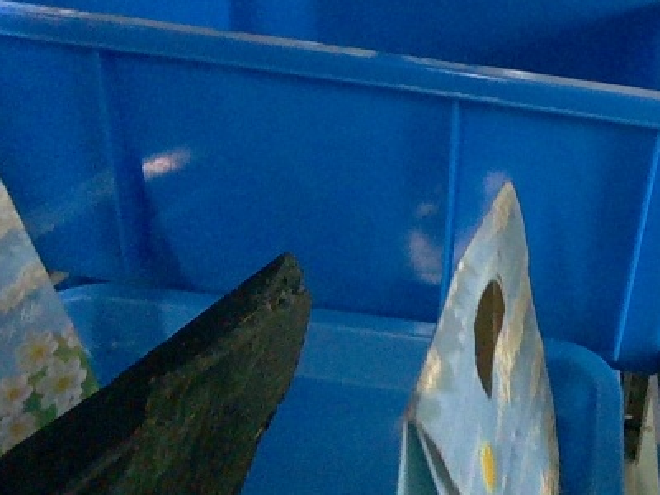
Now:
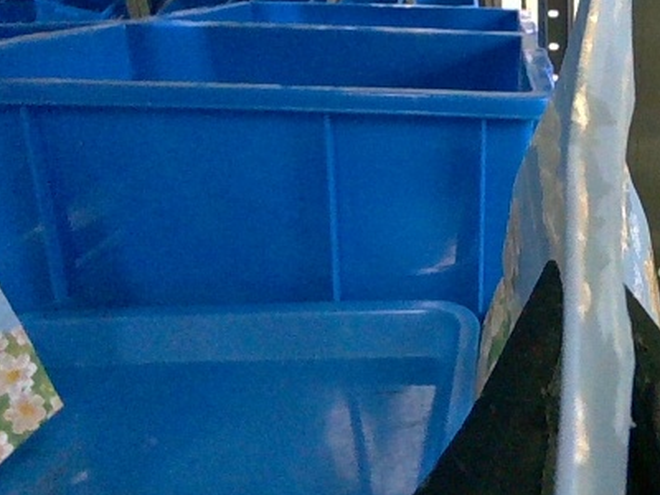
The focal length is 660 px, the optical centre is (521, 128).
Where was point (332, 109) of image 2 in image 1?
[465, 95]
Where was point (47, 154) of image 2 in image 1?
[124, 105]
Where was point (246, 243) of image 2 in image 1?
[343, 237]
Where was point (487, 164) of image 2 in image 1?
[653, 182]
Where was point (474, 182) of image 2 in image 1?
[631, 201]
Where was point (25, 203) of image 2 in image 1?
[98, 160]
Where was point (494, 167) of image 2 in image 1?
out of view
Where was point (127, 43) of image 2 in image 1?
out of view
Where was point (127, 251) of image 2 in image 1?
[207, 226]
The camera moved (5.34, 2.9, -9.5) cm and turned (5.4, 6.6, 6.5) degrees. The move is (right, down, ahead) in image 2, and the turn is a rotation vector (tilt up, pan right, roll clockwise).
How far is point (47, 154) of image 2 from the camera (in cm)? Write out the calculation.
Same point in image 1: (124, 105)
Lens distortion: small
Without the rotation = (124, 105) rotated by (-5.4, -6.6, -6.5) degrees = (14, 222)
Parallax in y = 222 - 154 = 68 px
Pixels from centre = 222 - 128 = 94 px
Depth = (focal length * move down - pixels from centre * move ahead) / parallax = (660 * 2.9 - 94 * (-9.5)) / 68 = (1914 - (-893)) / 68 = 2807 / 68 = 41.3 cm
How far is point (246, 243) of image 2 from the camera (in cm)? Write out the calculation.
Same point in image 1: (343, 237)
Lens distortion: small
Without the rotation = (343, 237) rotated by (-5.4, -6.6, -6.5) degrees = (272, 333)
Parallax in y = 333 - 243 = 90 px
Pixels from centre = 333 - 128 = 205 px
Depth = (focal length * move down - pixels from centre * move ahead) / parallax = (660 * 2.9 - 205 * (-9.5)) / 90 = (1914 - (-1947.5)) / 90 = 3861.5 / 90 = 42.9 cm
